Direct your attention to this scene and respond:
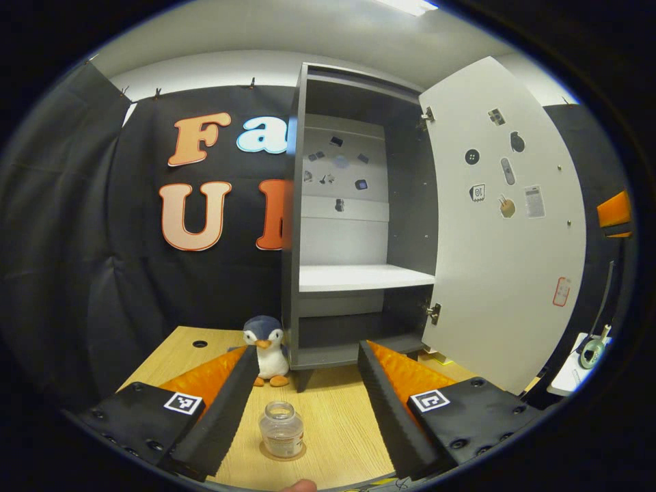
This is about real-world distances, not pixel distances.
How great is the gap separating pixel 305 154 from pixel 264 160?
0.24 meters

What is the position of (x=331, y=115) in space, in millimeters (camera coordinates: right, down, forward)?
(29, -557, 689)

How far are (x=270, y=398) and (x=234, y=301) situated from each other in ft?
1.66

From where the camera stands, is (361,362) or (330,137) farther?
(330,137)

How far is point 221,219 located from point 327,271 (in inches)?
20.10

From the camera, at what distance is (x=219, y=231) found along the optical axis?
78.7 cm

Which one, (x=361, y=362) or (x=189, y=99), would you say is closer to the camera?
(x=361, y=362)

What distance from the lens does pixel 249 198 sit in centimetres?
81.7

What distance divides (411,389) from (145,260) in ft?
3.46

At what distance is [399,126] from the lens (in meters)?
0.64

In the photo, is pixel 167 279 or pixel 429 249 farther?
pixel 167 279

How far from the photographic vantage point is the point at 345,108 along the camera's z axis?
0.60 meters

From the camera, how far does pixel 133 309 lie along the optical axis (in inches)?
25.29

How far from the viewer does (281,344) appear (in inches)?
20.28

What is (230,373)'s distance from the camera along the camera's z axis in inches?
3.71

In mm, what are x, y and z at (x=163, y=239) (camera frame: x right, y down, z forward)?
(-692, -34, 735)

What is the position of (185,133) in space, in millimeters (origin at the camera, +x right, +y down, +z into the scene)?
(-642, -606, 726)

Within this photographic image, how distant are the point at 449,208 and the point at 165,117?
50.25 inches

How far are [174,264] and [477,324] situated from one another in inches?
40.52

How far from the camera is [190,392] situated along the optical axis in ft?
0.22

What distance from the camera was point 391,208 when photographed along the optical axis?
2.423 feet

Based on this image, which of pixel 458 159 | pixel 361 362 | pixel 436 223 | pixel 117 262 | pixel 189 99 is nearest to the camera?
pixel 361 362

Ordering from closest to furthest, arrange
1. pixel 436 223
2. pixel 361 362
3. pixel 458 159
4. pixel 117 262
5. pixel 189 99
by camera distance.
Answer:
pixel 361 362
pixel 458 159
pixel 436 223
pixel 117 262
pixel 189 99
